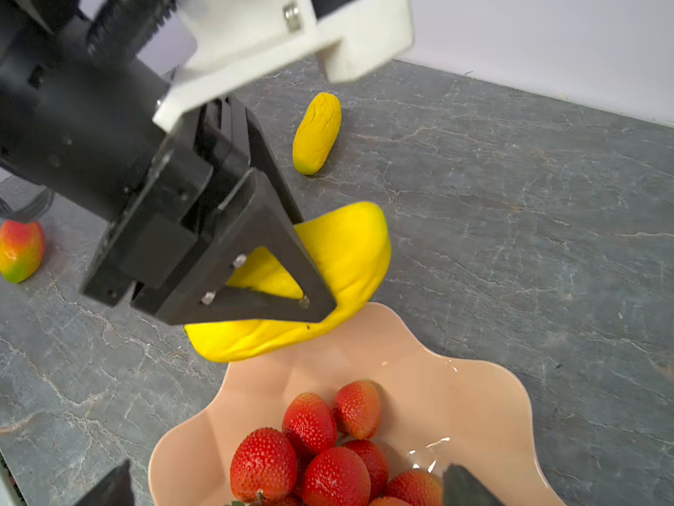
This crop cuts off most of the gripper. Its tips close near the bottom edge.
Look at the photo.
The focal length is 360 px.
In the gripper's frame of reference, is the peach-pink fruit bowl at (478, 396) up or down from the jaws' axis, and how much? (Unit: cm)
Down by 8.1 cm
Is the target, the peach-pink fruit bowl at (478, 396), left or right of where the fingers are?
Right
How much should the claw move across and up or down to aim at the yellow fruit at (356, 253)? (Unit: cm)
Right by 3.6 cm; up by 2.2 cm
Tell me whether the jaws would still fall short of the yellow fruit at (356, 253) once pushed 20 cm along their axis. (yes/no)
No
